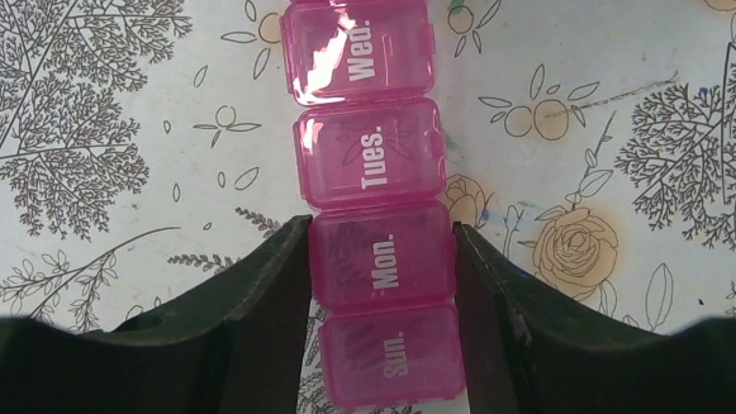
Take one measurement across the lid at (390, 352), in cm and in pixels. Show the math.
Physical size ≈ 2.7 cm
Endpoints: (387, 312), (396, 404)
Size in pixels = √((396 − 387)² + (404 − 312)²) = 92 px
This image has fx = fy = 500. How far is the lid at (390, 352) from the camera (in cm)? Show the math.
Depth = focal length × physical size ÷ size in pixels = 500 × 2.7 ÷ 92 = 14.7 cm
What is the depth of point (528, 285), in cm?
9.3
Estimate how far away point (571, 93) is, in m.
0.154
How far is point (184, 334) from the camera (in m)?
0.065
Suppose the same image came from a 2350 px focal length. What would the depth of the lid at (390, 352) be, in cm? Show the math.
Depth = focal length × physical size ÷ size in pixels = 2350 × 2.7 ÷ 92 = 69.0 cm
